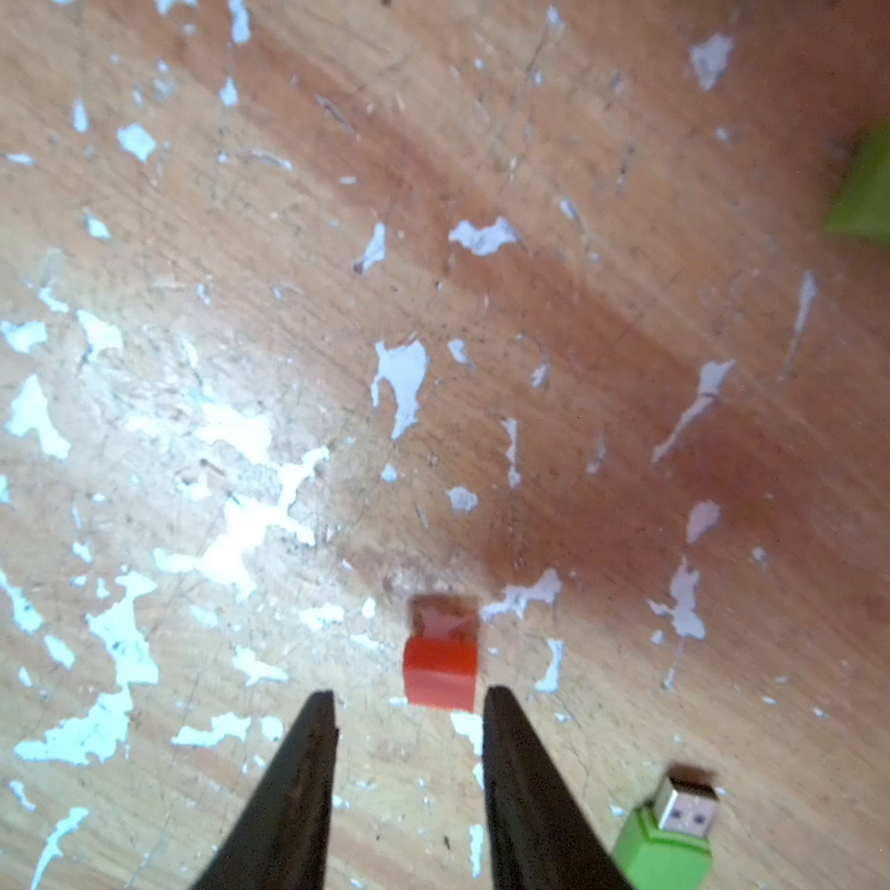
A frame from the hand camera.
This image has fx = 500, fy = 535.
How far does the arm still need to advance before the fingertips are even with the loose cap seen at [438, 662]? around 1.6 cm
